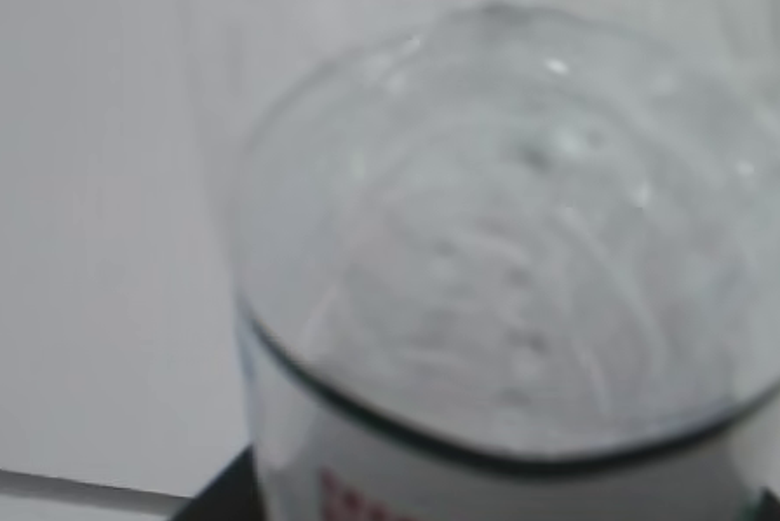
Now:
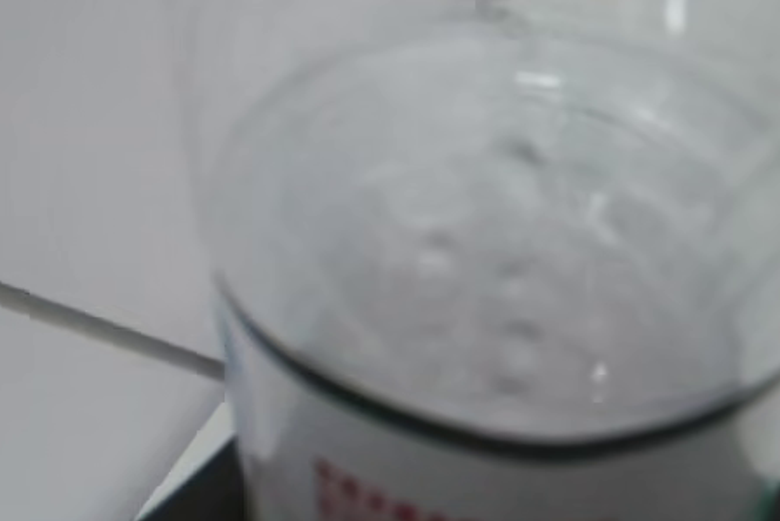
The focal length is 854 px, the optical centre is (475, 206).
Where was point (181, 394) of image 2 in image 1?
out of view
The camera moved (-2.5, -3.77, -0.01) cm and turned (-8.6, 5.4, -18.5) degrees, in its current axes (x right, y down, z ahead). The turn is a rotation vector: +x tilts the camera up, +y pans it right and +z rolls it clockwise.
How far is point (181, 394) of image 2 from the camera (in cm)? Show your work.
Same point in image 1: out of view, so can't triangulate
Estimated depth ≈ 34.7 cm
